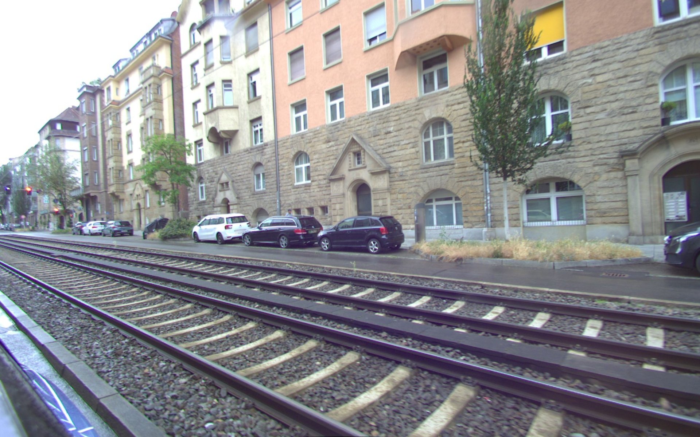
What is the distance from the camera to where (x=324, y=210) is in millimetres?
22200

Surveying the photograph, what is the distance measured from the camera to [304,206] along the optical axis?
2284 cm

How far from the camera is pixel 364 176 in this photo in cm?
1950

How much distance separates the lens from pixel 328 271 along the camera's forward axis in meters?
9.55

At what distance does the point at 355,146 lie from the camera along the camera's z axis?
65.0 feet

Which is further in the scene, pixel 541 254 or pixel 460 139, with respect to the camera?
pixel 460 139

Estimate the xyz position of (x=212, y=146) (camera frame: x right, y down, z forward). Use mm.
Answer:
(-10873, -5674, 29958)

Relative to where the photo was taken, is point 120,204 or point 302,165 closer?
point 302,165

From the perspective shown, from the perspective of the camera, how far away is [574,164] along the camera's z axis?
13.3m

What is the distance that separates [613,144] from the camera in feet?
41.1

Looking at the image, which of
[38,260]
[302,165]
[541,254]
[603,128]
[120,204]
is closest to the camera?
[541,254]

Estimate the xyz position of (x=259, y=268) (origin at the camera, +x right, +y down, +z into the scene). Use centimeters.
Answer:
(-246, 142, 1043)

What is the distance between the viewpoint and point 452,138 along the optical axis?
18122 mm

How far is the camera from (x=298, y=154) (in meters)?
23.2

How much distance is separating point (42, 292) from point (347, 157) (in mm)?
14742

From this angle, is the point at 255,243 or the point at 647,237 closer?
the point at 647,237

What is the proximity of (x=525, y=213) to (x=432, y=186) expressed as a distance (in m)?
4.12

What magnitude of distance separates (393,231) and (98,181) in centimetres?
5054

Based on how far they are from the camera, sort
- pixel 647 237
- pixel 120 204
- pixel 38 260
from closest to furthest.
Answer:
pixel 647 237 → pixel 38 260 → pixel 120 204

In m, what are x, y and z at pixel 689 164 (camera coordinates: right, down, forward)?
(11.06, -1.65, 11.68)

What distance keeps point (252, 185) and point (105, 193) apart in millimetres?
33098

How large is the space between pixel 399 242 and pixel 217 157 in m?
20.7

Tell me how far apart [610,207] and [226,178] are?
24.3m
